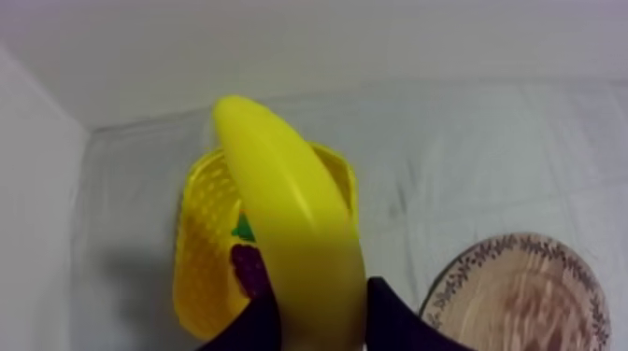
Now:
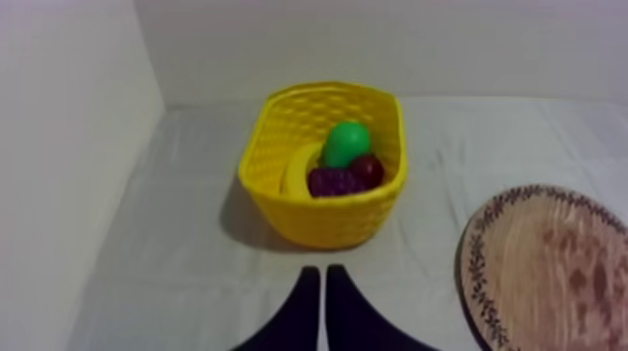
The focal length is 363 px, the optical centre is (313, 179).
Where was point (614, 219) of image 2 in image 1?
[586, 273]
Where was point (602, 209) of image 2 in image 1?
[576, 261]
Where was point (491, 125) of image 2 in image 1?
[467, 140]
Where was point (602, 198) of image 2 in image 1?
[578, 240]
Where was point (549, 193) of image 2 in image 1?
[523, 245]
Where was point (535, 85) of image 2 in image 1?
[525, 71]
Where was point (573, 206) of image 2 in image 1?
[546, 260]
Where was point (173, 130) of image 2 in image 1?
[100, 168]
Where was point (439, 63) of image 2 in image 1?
[409, 56]
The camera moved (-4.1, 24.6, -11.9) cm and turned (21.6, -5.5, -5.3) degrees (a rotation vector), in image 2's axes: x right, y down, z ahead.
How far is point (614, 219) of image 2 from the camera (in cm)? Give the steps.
Match in image 1: (586, 273)
Lens distortion: too large to triangulate
Depth by eye ≈ 40.4 cm
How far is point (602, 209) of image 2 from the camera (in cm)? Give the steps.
Match in image 1: (576, 261)
Lens distortion: too large to triangulate
Depth by eye ≈ 42.0 cm
